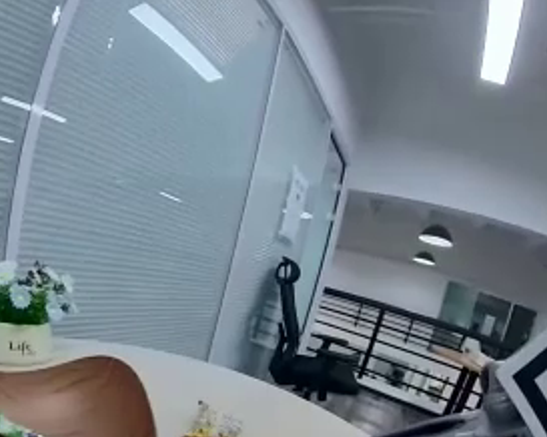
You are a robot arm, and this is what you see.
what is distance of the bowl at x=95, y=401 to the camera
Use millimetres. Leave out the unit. 273
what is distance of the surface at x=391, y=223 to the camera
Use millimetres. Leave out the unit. 4185
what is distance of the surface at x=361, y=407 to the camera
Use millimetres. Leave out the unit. 2456
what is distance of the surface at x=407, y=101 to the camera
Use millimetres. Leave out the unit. 3523
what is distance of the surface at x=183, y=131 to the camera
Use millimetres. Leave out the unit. 1122
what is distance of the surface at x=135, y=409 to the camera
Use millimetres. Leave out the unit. 264
